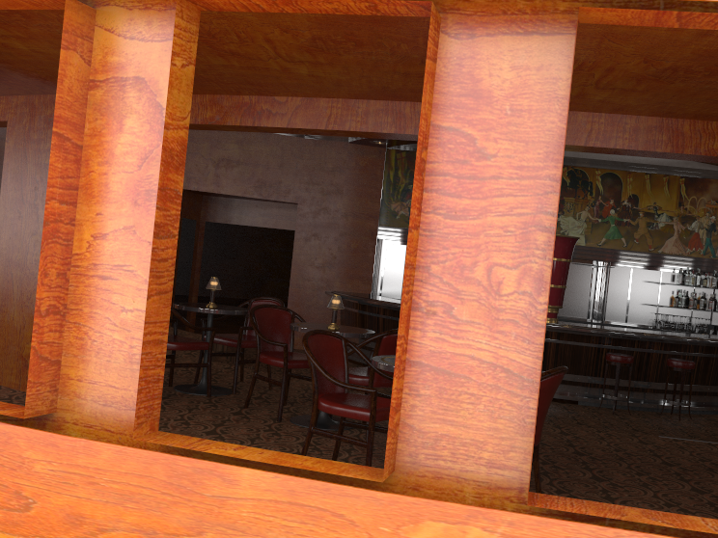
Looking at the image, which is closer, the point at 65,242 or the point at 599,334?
the point at 65,242

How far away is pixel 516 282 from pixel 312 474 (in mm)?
906

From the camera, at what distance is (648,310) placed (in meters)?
14.4

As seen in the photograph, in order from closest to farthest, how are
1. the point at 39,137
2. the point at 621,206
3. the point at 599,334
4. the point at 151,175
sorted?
the point at 151,175
the point at 39,137
the point at 599,334
the point at 621,206

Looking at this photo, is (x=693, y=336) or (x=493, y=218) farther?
(x=693, y=336)

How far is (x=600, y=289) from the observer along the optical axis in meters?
14.3

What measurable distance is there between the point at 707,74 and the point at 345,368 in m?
2.61

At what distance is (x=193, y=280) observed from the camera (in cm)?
1505

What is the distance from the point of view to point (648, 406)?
37.3 ft

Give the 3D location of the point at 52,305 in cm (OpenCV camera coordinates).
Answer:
(-106, 13, 299)

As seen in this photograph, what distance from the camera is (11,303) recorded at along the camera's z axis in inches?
262

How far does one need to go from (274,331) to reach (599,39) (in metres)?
4.08

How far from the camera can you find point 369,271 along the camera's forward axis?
573 inches

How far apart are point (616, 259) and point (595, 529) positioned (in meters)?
12.4

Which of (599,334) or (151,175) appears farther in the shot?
(599,334)

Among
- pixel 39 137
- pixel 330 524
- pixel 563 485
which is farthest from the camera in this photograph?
pixel 39 137

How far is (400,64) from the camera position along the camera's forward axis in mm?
4253

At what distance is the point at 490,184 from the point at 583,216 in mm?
12141

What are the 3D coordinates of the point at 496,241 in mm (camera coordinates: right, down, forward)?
(425, -85, 2633)

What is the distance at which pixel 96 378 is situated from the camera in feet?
9.91

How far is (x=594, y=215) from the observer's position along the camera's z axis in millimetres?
14269

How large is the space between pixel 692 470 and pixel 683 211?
8990 mm

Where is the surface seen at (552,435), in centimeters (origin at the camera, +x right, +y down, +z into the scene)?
(156, 134, 685)
